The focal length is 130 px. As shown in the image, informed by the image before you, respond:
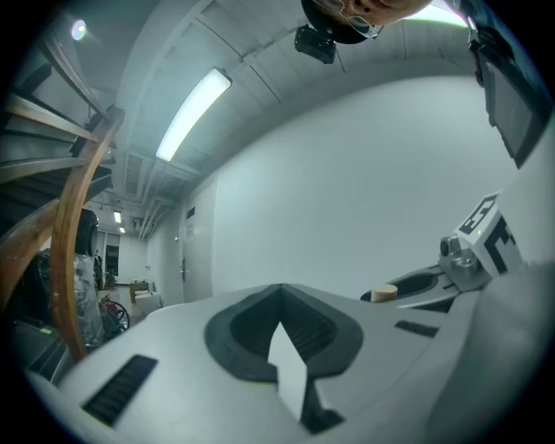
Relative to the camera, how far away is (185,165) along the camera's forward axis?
124.2cm

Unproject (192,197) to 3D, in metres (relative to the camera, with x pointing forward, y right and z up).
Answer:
(1.417, -1.038, 0.288)

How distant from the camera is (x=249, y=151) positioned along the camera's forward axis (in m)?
0.987

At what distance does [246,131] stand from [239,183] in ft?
1.890

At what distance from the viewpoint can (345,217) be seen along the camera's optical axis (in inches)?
21.08

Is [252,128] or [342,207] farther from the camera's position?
[252,128]

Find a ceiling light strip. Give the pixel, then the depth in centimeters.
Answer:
(195,110), 66.3 centimeters

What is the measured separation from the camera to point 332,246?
0.540 metres

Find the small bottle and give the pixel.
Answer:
(383,292)

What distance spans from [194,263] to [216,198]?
68.8 centimetres

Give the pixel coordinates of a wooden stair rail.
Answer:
[68,261]

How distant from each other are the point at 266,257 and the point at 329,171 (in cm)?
56.6

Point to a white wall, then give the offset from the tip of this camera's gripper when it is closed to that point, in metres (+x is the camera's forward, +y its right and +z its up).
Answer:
(347, 199), offset (0.434, 0.303, 0.148)

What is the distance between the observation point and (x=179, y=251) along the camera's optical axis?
55.70 inches

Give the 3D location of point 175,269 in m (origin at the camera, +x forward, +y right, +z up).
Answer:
(1.419, -1.364, -0.646)

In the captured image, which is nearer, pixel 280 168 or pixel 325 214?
pixel 325 214

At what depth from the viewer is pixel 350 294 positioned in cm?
45.6

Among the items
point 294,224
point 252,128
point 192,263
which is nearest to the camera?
point 294,224

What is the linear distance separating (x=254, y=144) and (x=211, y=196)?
0.626m

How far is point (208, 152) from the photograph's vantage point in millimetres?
1349

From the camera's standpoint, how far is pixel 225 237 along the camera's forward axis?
36.90 inches
